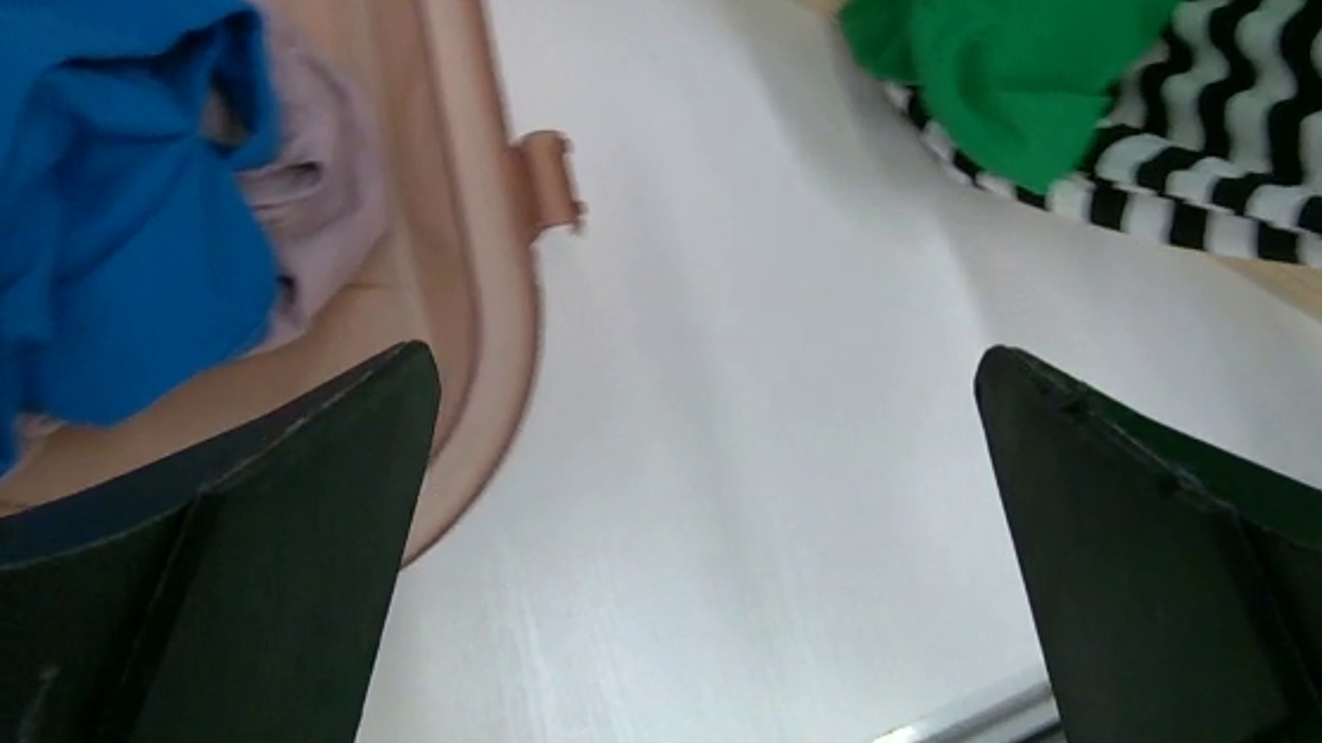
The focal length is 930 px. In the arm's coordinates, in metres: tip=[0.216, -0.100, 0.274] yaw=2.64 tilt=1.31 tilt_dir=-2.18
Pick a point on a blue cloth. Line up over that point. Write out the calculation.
Blue cloth: pixel (117, 255)
Spot straight below the gripper: (466, 533)
Offset right in the picture ≈ -0.130 m
Offset up in the picture ≈ 0.068 m
Picture right, in the arm's axes = (cos(yaw), sin(yaw)) = (cos(2.64), sin(2.64)) = (-0.877, 0.481)
Picture up, in the arm's axes = (-sin(yaw), cos(yaw)) = (-0.481, -0.877)
Move = offset right × picture right + offset up × picture up = -0.130 × (-0.877, 0.481) + 0.068 × (-0.481, -0.877) = (0.081, -0.122) m
Target = tip + move = (0.216, -0.100) + (0.081, -0.122) = (0.297, -0.222) m
Length of the move = √(0.081² + (-0.122)²) = 0.146 m
Lined up before the move (within 0.02 m)? 0.146 ≥ 0.02, so no
